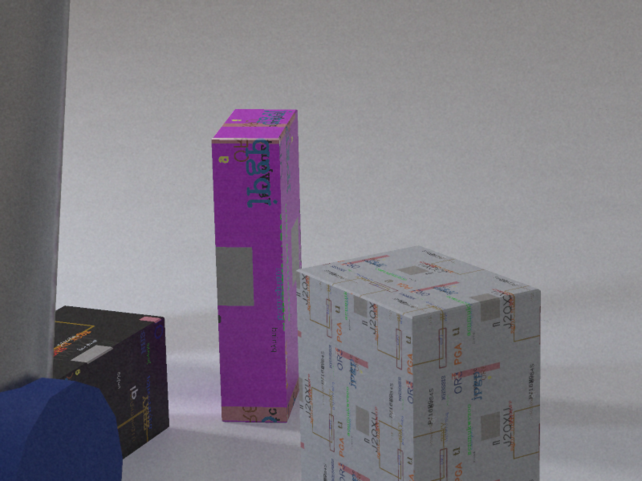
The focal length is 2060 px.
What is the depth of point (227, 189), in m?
1.166
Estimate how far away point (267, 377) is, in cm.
119.4
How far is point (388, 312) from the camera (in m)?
0.840
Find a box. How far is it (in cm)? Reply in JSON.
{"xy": [258, 262], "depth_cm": 117.6}
